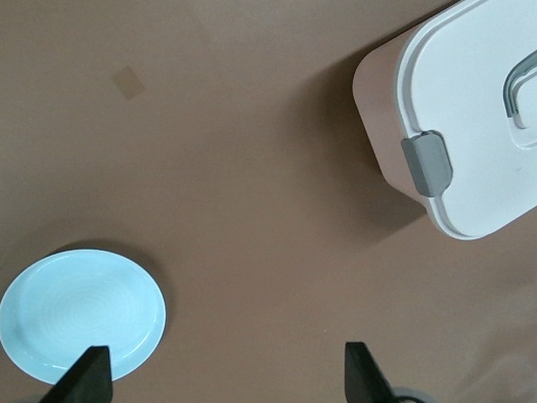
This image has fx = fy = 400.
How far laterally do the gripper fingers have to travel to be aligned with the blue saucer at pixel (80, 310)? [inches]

Looks like 8.1 inches left.

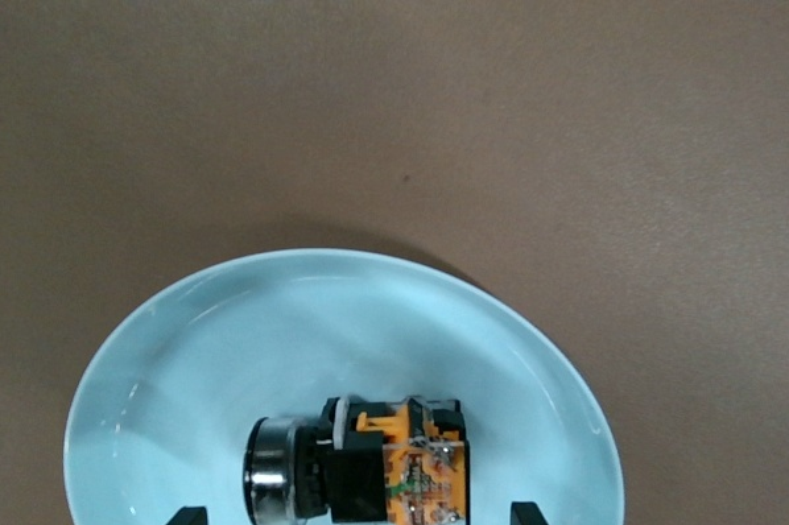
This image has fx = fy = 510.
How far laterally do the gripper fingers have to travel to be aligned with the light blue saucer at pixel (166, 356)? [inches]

Looks like 2.6 inches left.

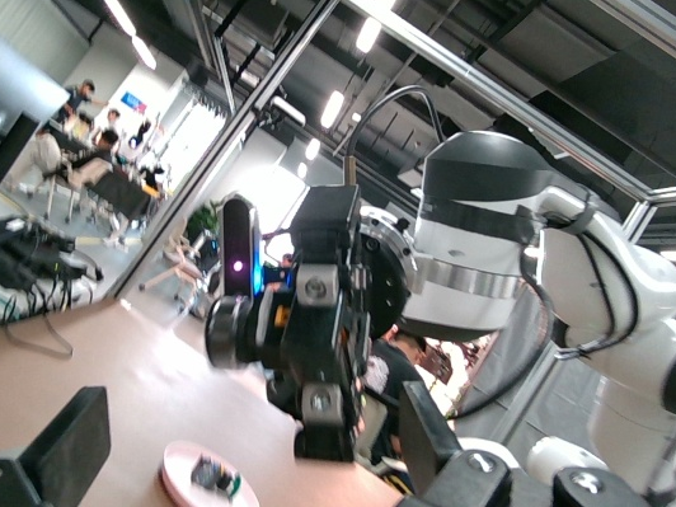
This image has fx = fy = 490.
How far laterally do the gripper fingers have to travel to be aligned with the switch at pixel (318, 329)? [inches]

Looks like 1.0 inches right.

